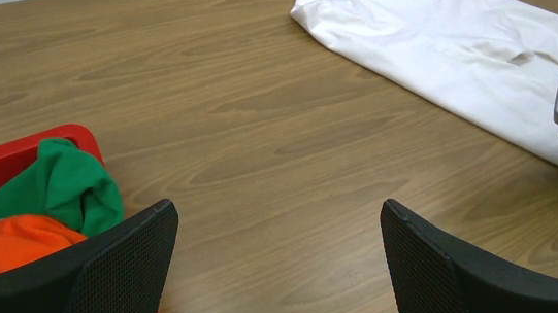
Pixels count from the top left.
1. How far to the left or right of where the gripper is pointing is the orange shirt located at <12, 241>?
Left: 18.3 centimetres.
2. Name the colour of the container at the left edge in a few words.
Red
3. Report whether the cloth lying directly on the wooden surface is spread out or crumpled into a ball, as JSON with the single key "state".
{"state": "spread out"}
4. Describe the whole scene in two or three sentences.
A wooden surface fills most of the view, with a white piece of fabric spread out at the upper right. At the left edge is a red container holding green and orange fabric. Two dark gripper fingers reach in from the bottom of the picture.
